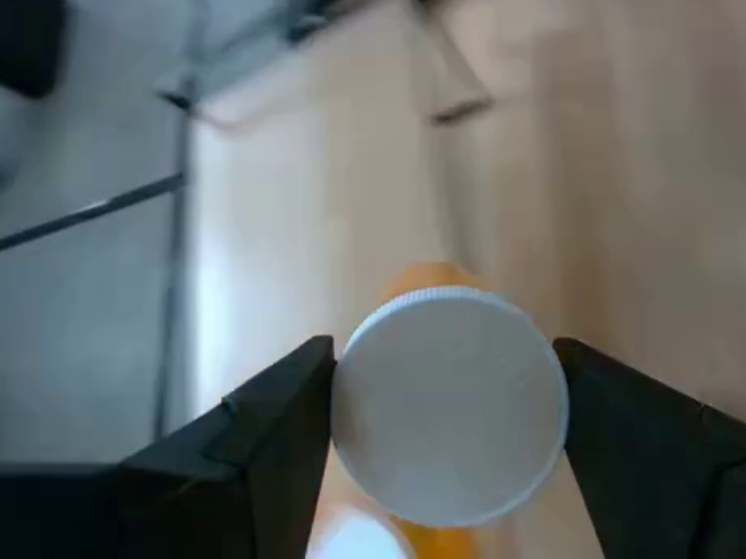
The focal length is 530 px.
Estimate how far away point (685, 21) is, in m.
0.388
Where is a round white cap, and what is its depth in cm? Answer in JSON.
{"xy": [448, 403], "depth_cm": 10.1}
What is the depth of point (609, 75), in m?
0.408
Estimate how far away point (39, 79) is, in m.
2.695
